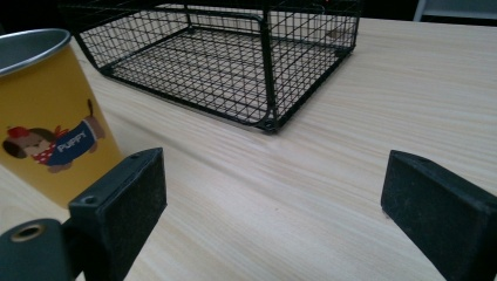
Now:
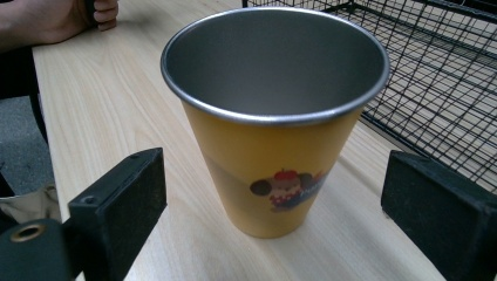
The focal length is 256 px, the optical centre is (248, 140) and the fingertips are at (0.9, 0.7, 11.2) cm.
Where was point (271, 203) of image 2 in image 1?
[39, 163]
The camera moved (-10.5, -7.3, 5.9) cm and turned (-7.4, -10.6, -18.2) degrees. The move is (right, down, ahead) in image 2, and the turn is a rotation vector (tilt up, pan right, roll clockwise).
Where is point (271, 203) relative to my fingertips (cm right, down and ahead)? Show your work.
Match in image 1: (39, 163)
Lens distortion: small
Without the rotation = (39, 163) rotated by (7.4, 10.6, 18.2) degrees = (114, 77)
Disparity in x = 114 - 271 = -157 px
Pixels from centre = 114 - 248 = -134 px
Depth = (focal length * move right - pixels from centre * move ahead) / disparity = (256 * (-10.5) - (-134) * 5.9) / (-157) = (-2688 - (-790.6)) / (-157) = -1897.4 / (-157) = 12.1 cm
Right of the camera = (x - centre x) * depth / focal length = (271 - 248) * 12.1 / 256 = 1.1 cm
Down from the camera = (y - centre y) * depth / focal length = (203 - 140) * 12.1 / 256 = 3.0 cm
Offset = (right, down, depth) - fingertips = (1.1, 3.0, 12.1) - (0.9, 0.7, 11.2) = (0.2, 2.3, 0.9) cm
Between the fingers? no
